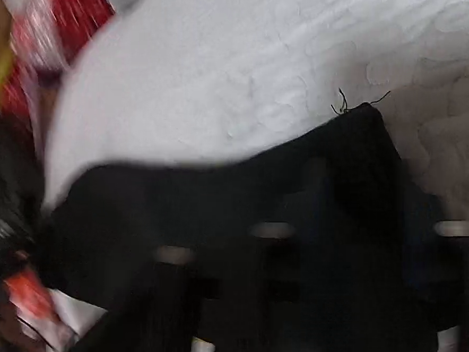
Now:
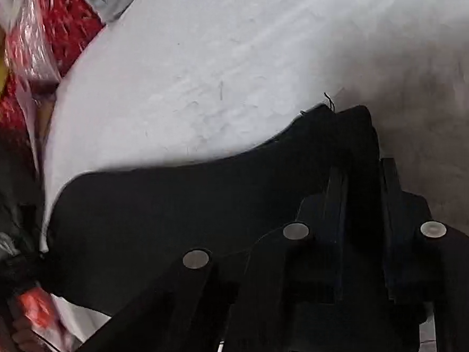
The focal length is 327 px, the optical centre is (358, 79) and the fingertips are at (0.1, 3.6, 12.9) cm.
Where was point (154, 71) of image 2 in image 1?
[170, 64]
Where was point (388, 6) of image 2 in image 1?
[433, 11]
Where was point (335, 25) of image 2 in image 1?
[378, 27]
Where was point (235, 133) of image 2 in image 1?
[268, 132]
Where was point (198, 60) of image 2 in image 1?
[222, 56]
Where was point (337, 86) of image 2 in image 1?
[382, 90]
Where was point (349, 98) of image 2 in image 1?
[393, 102]
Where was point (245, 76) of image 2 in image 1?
[277, 74]
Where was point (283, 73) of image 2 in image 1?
[321, 73]
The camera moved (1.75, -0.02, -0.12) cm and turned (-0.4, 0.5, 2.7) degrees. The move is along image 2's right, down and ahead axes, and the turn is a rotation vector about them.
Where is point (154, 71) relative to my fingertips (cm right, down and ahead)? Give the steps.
Match in image 1: (170, 64)
Lens distortion: too large to triangulate
Depth by eye: about 24.1 cm
Right of the camera: about -17.6 cm
Down from the camera: about -0.7 cm
Offset = (right, down, depth) - fingertips = (-17.6, -0.7, 24.1) - (0.1, 3.6, 12.9) = (-17.7, -4.3, 11.2) cm
Between the fingers? no
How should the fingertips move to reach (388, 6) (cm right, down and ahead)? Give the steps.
Match in image 1: (433, 11)
Lens distortion: small
Corrected for the turn = (433, 11) rotated by (0.4, -0.5, -2.7) degrees = (427, 5)
Shift in x = 427 - 388 = 39 px
Pixels from centre = 427 - 358 = 69 px
Depth = (focal length * move right - pixels from centre * move ahead) / shift = (327 * 1.75 - 69 * (-0.12)) / 39 = (572.25 - (-8.28)) / 39 = 580.53 / 39 = 14.9 cm
Right of the camera = (x - centre x) * depth / focal length = (388 - 358) * 14.9 / 327 = 1.4 cm
Down from the camera = (y - centre y) * depth / focal length = (6 - 79) * 14.9 / 327 = -3.3 cm
Offset = (right, down, depth) - fingertips = (1.4, -3.3, 14.9) - (0.1, 3.6, 12.9) = (1.3, -6.9, 2.0) cm
Between the fingers? no
